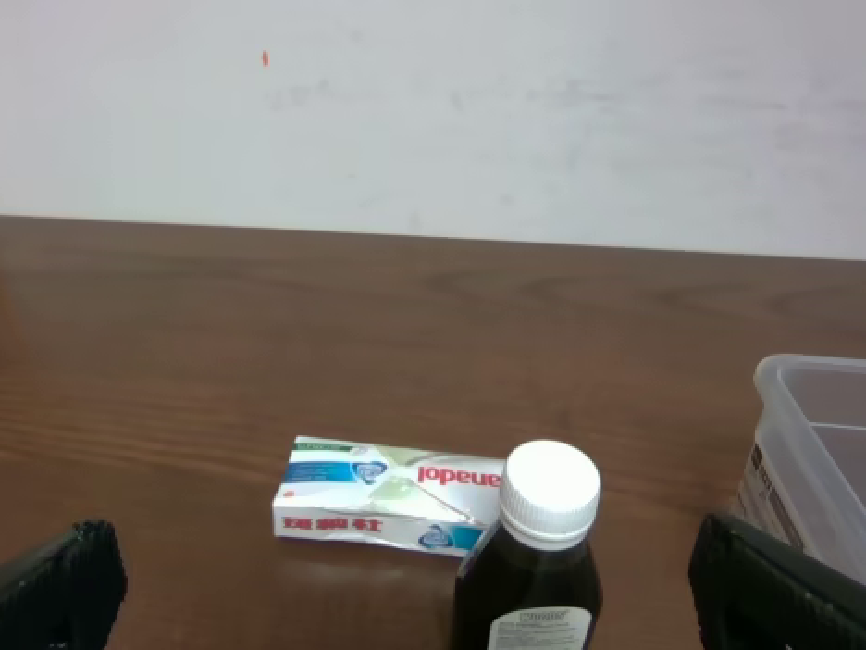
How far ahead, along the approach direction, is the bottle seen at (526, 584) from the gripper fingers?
Roughly 2.6 inches
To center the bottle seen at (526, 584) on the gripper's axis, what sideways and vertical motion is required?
Right by 1.7 inches, down by 3.3 inches
